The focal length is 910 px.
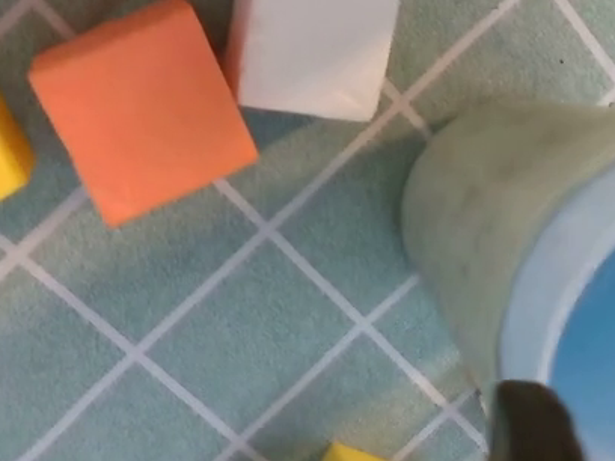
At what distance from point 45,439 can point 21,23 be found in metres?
0.11

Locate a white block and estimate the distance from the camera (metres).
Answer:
(312,32), 0.199 metres

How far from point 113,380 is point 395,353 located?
0.08 meters

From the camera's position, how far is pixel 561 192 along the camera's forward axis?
0.535 feet

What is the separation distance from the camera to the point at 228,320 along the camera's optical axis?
24.5 centimetres

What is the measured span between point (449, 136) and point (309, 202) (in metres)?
0.04

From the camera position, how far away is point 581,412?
0.20 meters

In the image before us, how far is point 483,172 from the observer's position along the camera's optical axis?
0.20 m

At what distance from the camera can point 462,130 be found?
0.750ft

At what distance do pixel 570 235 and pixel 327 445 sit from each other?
130mm

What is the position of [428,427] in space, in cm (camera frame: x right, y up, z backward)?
(3.6, -5.8, -26.9)

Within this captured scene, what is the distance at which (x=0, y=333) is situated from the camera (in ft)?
0.76

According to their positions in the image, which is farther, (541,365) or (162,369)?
(162,369)

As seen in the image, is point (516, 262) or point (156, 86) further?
point (156, 86)

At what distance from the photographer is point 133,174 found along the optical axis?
0.19 m

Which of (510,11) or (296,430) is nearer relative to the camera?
(510,11)

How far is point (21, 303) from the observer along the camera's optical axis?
0.23 metres

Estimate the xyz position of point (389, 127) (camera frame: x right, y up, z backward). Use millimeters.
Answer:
(22, 27, -239)
